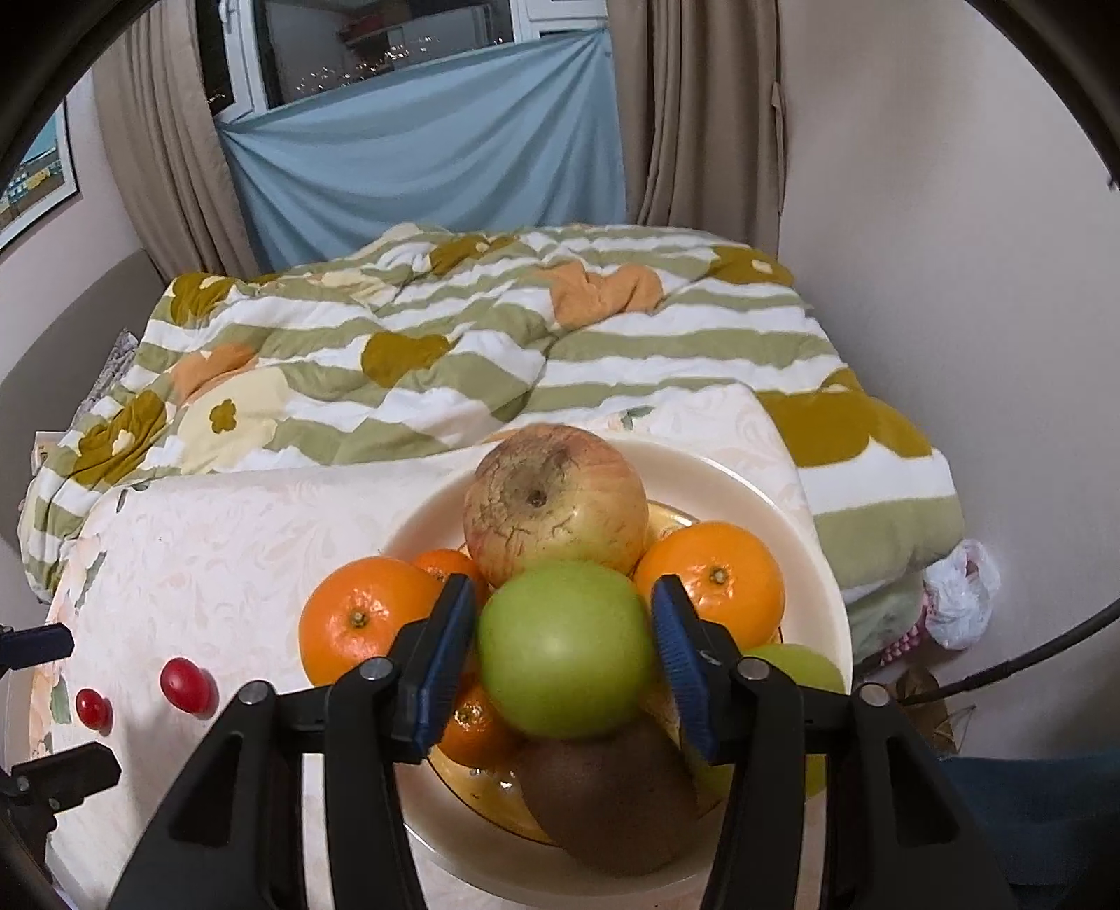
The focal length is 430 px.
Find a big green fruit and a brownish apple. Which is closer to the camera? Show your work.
Big green fruit: at (565, 640), depth: about 10.4 cm
Brownish apple: at (554, 491), depth: about 14.8 cm
Comparison: 10.4 < 14.8
Closer to the camera: big green fruit
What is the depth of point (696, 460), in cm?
19.0
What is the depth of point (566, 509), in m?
0.143
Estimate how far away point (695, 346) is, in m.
0.611
